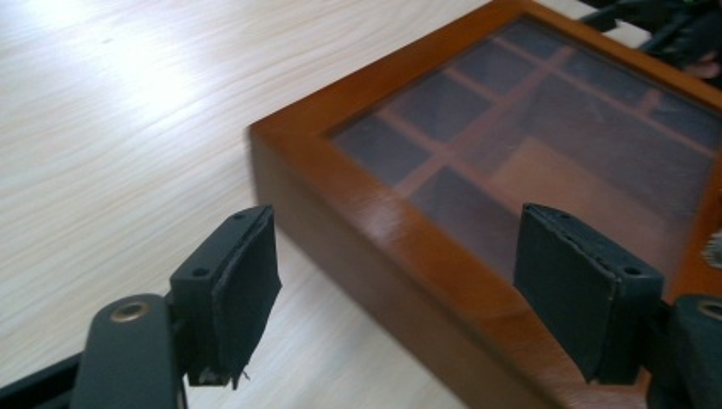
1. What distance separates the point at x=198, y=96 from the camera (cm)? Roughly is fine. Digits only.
26
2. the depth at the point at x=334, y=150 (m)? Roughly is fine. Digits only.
0.16
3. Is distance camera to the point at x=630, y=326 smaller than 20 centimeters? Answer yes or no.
Yes.
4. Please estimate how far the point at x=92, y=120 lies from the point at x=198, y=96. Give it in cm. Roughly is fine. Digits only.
6
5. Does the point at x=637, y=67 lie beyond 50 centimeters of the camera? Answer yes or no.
No.
